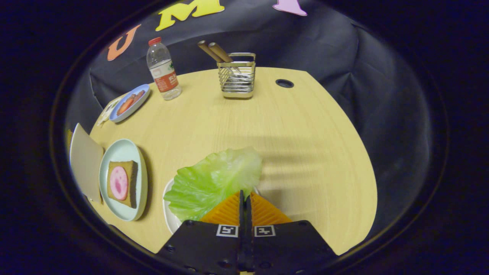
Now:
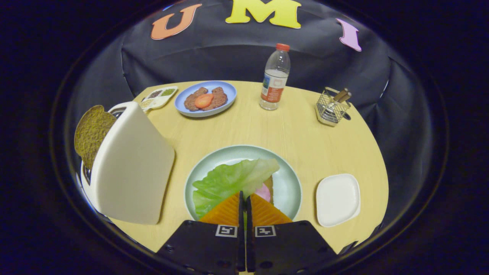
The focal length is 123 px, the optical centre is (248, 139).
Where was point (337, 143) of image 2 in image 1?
[245, 121]
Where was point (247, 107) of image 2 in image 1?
[152, 103]
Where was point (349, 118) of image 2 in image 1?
[290, 85]
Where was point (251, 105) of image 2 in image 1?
[156, 99]
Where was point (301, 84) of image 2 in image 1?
hidden
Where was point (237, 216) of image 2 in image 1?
on the gripper
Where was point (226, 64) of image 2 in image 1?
hidden
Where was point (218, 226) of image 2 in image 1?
on the gripper
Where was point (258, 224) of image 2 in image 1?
on the gripper
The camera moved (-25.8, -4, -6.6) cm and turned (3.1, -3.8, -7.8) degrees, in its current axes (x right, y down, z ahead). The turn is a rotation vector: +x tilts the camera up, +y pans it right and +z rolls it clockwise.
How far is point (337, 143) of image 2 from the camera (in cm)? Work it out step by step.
In image 1: (245, 121)
Lens distortion: too large to triangulate
Depth ≈ 30.0 cm
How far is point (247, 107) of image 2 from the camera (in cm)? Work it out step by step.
In image 1: (152, 103)
Lens distortion: too large to triangulate
Depth ≈ 36.9 cm
